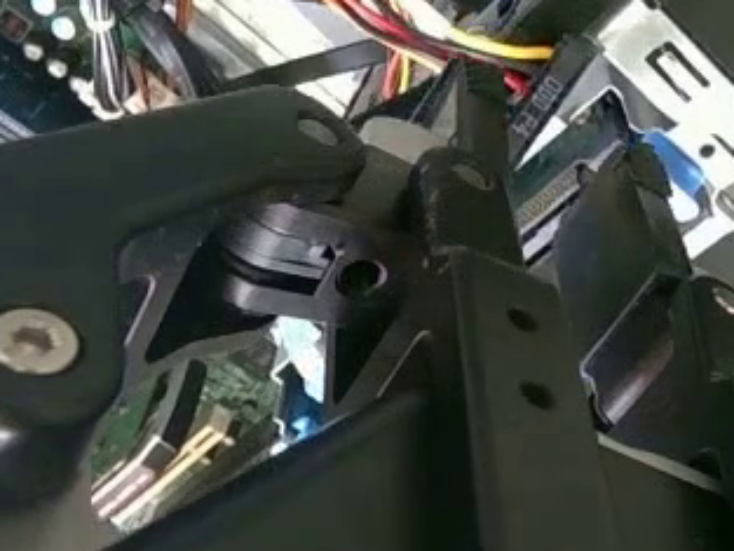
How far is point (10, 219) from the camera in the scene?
79 mm

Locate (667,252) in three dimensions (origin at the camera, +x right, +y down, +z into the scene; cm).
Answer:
(4.2, -0.3, 12.6)

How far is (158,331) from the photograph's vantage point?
0.10 meters

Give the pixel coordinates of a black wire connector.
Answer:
(552, 87)

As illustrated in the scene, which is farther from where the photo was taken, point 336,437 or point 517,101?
point 517,101

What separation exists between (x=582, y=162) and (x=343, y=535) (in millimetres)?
130

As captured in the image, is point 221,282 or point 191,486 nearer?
point 221,282

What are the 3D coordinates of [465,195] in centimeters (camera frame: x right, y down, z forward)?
(1.2, -1.0, 11.1)

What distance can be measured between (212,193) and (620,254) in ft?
0.21

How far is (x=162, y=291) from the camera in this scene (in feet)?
0.32

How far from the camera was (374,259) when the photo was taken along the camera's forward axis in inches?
4.30

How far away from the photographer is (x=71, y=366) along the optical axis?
70 mm

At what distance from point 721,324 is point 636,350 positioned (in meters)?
0.01

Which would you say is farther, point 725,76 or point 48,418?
point 725,76

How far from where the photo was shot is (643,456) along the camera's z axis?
0.09m

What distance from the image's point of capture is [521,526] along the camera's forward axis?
6.7cm

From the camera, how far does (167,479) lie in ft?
1.44

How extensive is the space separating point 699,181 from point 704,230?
1.4 cm
